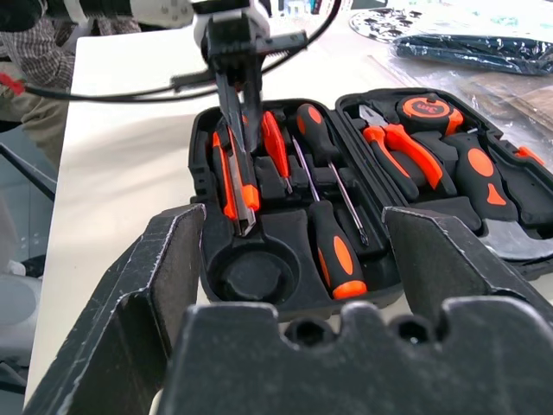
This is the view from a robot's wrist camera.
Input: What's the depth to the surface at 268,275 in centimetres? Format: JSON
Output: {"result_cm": 22.5}
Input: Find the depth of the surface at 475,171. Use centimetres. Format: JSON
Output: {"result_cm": 27.9}
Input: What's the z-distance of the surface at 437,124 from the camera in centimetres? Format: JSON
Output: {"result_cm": 33.3}
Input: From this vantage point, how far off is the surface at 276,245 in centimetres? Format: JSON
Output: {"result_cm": 23.6}
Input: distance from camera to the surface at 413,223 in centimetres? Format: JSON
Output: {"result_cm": 8.5}
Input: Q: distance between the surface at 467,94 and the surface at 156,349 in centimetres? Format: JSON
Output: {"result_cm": 47.2}
